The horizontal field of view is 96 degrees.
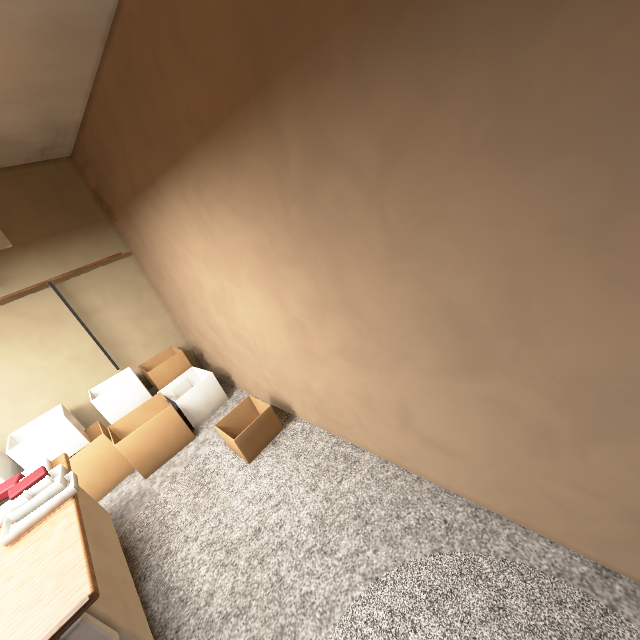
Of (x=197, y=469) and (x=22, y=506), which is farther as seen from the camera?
(x=197, y=469)

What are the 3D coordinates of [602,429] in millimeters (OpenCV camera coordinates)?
(1100, 426, 1124)

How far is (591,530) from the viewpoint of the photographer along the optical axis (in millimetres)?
1420

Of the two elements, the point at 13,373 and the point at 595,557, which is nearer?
the point at 595,557

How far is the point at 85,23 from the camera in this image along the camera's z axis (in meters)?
1.63

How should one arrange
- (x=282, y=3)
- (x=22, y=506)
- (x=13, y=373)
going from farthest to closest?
(x=13, y=373)
(x=22, y=506)
(x=282, y=3)

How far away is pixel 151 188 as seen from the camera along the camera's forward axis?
8.254ft

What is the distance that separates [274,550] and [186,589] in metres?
0.67

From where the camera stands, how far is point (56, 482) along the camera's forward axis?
2.01 meters

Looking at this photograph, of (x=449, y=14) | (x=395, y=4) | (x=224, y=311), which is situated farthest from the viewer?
(x=224, y=311)

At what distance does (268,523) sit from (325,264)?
2.06 meters

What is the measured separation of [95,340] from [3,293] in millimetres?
956

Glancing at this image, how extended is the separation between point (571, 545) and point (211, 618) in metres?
2.19

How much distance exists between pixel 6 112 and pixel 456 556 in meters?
4.35

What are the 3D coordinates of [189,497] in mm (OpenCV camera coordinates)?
(-1235, 1680, 2732)

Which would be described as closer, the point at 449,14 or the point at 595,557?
the point at 449,14

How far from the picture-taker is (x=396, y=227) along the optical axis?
1.23 metres

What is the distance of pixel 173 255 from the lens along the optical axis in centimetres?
301.5

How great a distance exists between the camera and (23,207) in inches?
125.29

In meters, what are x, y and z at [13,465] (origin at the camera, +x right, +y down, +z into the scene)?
(-3.300, 1.567, 3.108)

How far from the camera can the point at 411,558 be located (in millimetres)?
1780

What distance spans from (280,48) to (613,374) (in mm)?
1726

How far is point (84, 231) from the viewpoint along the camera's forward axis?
11.690 feet
